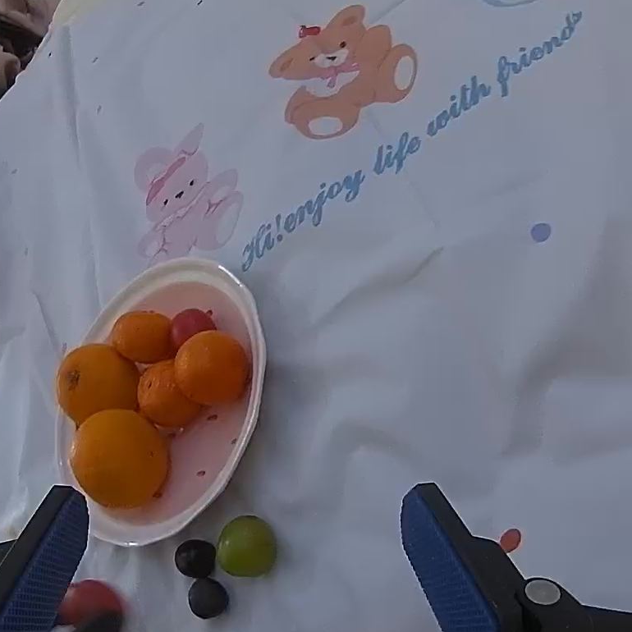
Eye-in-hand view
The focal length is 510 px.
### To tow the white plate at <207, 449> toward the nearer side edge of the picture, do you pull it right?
no

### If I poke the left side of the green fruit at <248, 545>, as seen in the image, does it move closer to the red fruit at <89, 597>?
no

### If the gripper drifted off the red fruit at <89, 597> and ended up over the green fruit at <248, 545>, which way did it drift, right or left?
right

